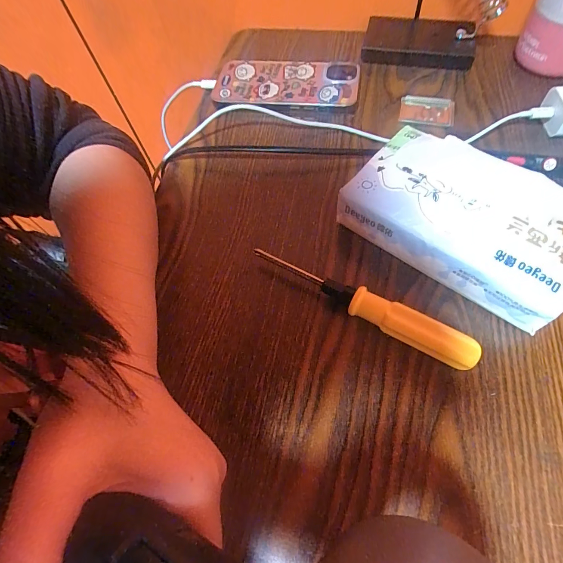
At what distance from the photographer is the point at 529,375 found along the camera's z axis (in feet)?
0.602

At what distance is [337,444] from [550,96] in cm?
32.8

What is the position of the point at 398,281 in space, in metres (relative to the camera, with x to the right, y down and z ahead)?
(0.084, 0.001, 0.227)

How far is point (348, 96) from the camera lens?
31.2 cm

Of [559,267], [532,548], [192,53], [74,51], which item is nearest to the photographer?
[532,548]

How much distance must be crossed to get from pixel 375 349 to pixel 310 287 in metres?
0.060

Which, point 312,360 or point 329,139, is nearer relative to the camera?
point 312,360

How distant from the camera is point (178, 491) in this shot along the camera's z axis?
0.121 meters

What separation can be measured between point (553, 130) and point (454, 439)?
10.60 inches

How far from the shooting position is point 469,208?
0.642 feet

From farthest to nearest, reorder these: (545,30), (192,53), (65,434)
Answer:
(192,53) > (545,30) > (65,434)

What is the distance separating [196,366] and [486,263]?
0.619 ft

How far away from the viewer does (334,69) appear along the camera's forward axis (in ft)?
1.082

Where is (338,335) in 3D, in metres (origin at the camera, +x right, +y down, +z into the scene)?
(0.038, 0.036, 0.211)

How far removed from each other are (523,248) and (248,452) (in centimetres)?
19.7

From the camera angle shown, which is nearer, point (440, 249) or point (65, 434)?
point (65, 434)

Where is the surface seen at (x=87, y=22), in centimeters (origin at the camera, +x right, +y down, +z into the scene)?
(-29.1, -39.0, 55.1)

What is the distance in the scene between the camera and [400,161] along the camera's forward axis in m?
0.222

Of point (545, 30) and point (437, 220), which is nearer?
point (437, 220)

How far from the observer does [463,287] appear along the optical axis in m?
0.203

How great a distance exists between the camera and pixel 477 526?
152 millimetres

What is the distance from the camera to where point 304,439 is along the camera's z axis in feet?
0.601

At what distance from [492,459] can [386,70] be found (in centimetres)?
34.6
